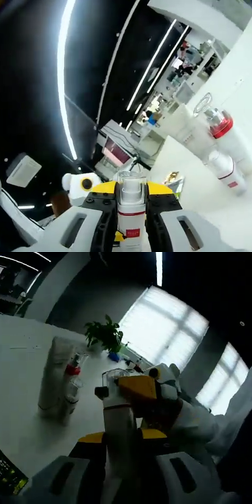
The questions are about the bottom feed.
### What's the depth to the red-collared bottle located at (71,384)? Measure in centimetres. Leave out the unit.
18.8

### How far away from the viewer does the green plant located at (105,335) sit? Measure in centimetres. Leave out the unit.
89.2

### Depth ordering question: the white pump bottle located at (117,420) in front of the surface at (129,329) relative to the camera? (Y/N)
Y

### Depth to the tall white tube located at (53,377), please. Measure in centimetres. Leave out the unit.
16.6

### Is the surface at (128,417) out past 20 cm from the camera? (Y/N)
N

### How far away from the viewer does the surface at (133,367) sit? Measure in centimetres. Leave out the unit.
128.3

